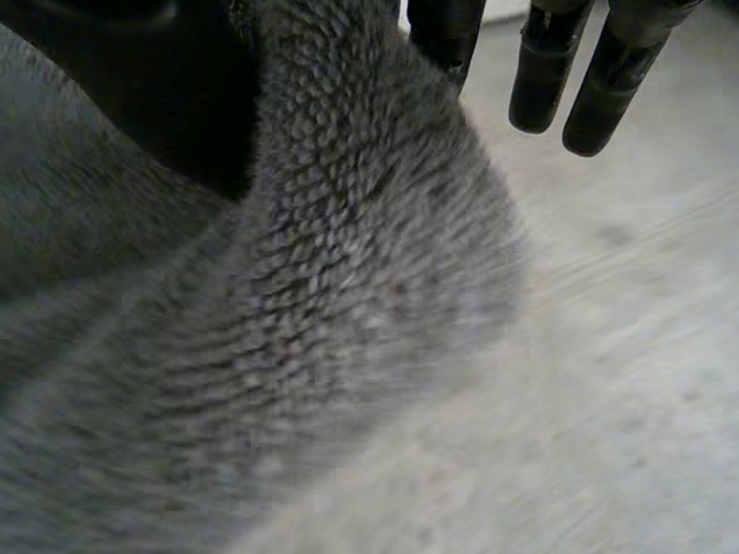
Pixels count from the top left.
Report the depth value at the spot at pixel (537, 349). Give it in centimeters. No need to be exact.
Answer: Roughly 66 centimeters.
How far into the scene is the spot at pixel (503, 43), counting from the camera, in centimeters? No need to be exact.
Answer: Roughly 103 centimeters.
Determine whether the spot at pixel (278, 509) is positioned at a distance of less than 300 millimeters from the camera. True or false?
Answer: False.
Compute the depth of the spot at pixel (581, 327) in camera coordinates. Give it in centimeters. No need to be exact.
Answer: Roughly 69 centimeters.
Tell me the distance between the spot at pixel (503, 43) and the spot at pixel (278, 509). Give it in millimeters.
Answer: Roughly 923 millimeters.
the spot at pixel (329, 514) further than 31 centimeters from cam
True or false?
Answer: True.
